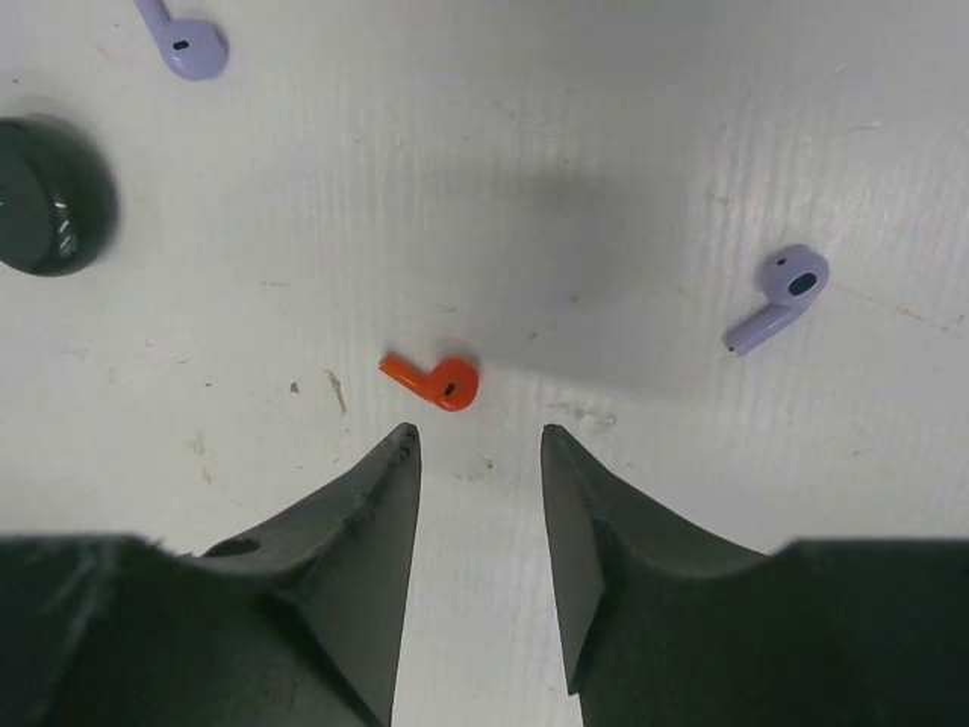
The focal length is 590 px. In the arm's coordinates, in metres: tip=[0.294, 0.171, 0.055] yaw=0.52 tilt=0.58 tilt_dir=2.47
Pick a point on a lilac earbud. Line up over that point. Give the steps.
Lilac earbud: pixel (795, 273)
Spot straight below the gripper: (510, 384)
Error right in the image ≈ 0.072 m
Error up in the image ≈ 0.041 m
Image right, in the arm's axes = (cos(yaw), sin(yaw)) = (cos(0.52), sin(0.52)) = (0.868, 0.497)
Image up, in the arm's axes = (-sin(yaw), cos(yaw)) = (-0.497, 0.868)
Move = error right × image right + error up × image up = 0.072 × (0.868, 0.497) + 0.041 × (-0.497, 0.868) = (0.042, 0.071) m
Target = tip + move = (0.294, 0.171) + (0.042, 0.071) = (0.336, 0.242) m
Distance to move = √(0.042² + 0.071²) = 0.082 m
Lined up to begin with (within 0.02 m)? 0.082 ≥ 0.02, so no
